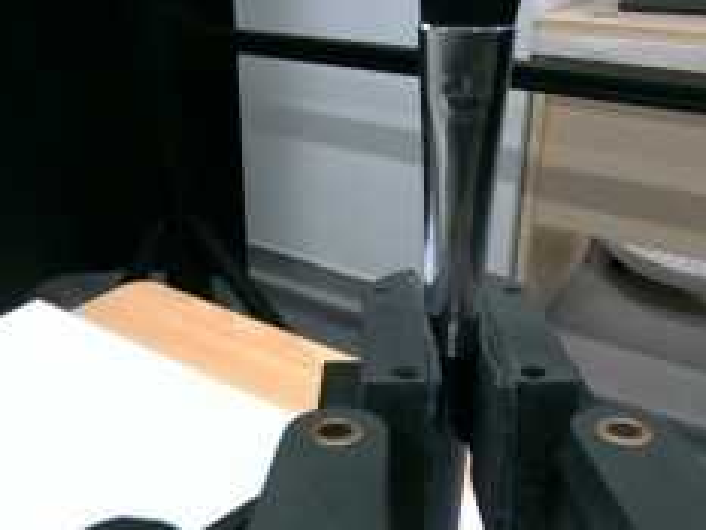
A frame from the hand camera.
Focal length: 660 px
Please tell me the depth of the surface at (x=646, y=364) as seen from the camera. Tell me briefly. Its depth is about 1.49 m.
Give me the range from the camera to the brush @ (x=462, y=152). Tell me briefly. I'd estimate 0.08 m.
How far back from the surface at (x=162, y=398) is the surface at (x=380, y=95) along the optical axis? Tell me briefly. About 1.07 m.
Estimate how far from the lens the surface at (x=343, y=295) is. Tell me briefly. Close to 1.78 m.
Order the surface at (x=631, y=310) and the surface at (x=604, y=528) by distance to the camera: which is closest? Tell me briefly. That would be the surface at (x=604, y=528).
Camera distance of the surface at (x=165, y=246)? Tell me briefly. About 1.58 m.
